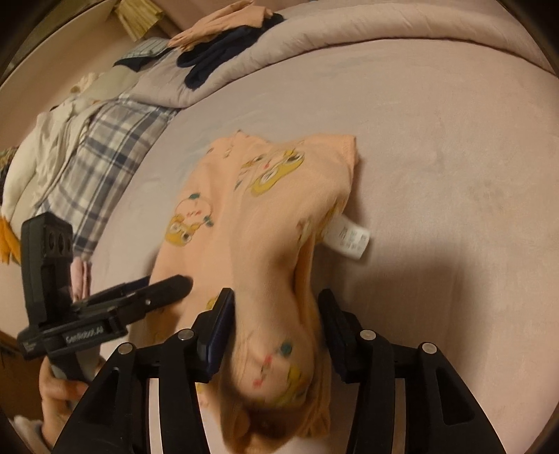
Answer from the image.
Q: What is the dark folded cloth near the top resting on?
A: The rolled edge of the pale bedding
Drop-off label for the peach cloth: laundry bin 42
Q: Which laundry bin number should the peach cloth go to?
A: The peach cloth should go to laundry bin 42.
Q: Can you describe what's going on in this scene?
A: A black gripper is around a bunched-up peach cloth with a cartoon-like print and a white tag, above a pale beige bed-like surface. Other fabrics, including a plaid one and some folded cloths, lie toward the left and top. Part of a person's hand is visible at the lower left.
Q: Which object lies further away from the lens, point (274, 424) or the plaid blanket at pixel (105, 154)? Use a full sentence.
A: Checking point (274, 424) against the plaid blanket at pixel (105, 154), the farther from the camera turns out to be the plaid blanket at pixel (105, 154).
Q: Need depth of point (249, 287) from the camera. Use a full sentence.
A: The z-distance from the camera to point (249, 287) is 8.3 centimeters.
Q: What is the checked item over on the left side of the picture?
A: It is a piece of plaid fabric bedding, possibly a pillow or blanket, in dark and white checks.
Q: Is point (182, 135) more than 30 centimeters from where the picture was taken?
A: Yep
